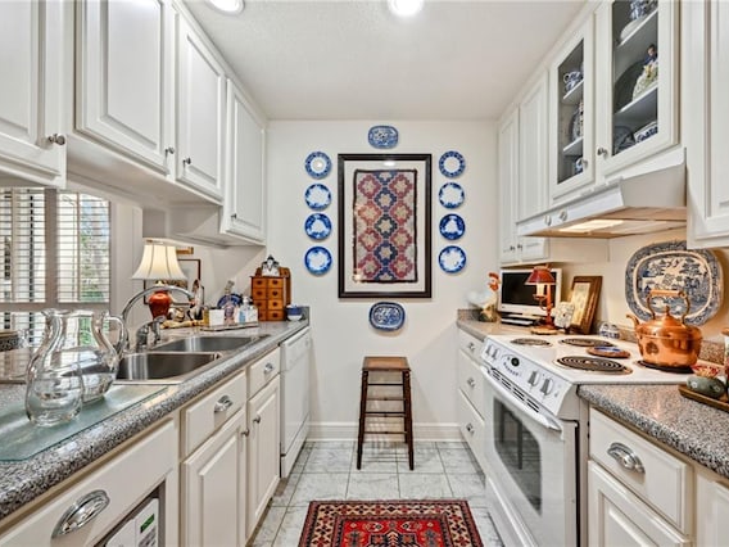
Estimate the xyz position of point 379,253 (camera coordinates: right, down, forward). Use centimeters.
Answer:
(12, -16, 280)

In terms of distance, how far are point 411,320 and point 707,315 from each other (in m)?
1.78

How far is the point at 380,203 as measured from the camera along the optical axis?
2804 mm

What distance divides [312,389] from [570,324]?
1898 mm

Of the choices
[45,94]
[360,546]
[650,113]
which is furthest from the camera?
[360,546]

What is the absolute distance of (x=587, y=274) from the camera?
208cm

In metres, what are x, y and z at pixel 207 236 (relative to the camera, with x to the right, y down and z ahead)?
(-0.95, -0.22, 2.20)

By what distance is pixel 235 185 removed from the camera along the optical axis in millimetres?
2181

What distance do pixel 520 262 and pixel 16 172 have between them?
241 centimetres

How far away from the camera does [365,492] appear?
6.73 feet

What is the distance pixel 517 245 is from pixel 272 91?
196cm

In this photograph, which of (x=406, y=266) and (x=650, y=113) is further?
(x=406, y=266)

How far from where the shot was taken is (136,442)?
84 cm

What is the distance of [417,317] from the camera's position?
279 cm

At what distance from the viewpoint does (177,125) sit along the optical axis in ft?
5.17

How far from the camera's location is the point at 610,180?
56.0 inches

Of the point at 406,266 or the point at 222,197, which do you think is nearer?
the point at 222,197

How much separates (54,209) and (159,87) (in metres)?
0.83

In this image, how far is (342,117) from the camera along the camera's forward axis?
2.78 meters

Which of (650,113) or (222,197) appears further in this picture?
(222,197)

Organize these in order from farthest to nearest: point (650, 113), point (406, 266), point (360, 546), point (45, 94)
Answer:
point (406, 266) → point (360, 546) → point (650, 113) → point (45, 94)

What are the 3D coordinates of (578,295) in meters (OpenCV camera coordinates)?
(1.28, 0.14, 2.07)

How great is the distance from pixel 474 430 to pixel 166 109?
2.38 metres
